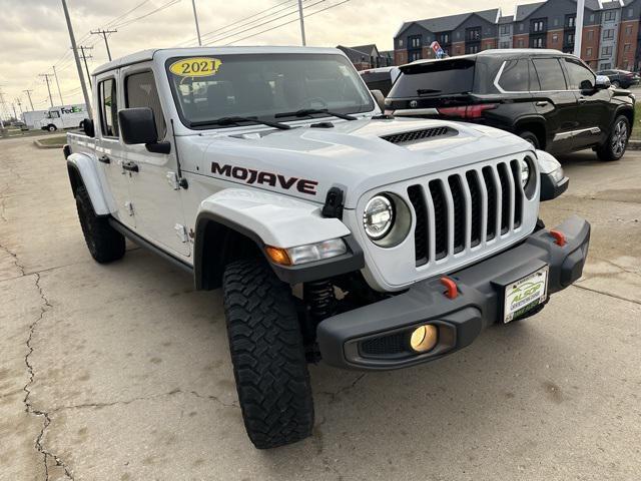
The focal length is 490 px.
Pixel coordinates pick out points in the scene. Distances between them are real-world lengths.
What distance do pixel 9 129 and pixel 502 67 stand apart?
288 feet

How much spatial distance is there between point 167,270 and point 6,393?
205 centimetres

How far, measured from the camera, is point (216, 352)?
322 centimetres

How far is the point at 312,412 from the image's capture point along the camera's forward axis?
2.15m

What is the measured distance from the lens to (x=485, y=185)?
91.2 inches

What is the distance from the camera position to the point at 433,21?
73375mm

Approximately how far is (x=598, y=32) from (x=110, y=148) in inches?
3184

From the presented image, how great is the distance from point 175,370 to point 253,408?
3.87 feet

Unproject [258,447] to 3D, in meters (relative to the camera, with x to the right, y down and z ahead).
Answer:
(-0.27, 0.91, 2.17)

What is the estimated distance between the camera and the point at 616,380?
2.62 metres

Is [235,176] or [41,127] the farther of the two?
[41,127]

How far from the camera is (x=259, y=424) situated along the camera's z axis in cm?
208

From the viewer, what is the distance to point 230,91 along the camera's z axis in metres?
3.10

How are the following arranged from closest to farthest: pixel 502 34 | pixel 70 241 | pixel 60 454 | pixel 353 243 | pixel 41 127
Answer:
pixel 353 243 < pixel 60 454 < pixel 70 241 < pixel 41 127 < pixel 502 34

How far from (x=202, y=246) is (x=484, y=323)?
140cm

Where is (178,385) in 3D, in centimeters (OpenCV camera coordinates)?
(-83, 85, 288)

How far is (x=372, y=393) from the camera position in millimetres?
2705

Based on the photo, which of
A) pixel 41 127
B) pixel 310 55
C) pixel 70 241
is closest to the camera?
pixel 310 55

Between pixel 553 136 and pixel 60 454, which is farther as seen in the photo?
pixel 553 136

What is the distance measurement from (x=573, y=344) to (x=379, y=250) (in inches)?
68.3

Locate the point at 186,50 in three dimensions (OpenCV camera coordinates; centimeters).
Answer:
(-86, -122, 315)

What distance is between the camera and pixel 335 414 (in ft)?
8.36

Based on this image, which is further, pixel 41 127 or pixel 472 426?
pixel 41 127
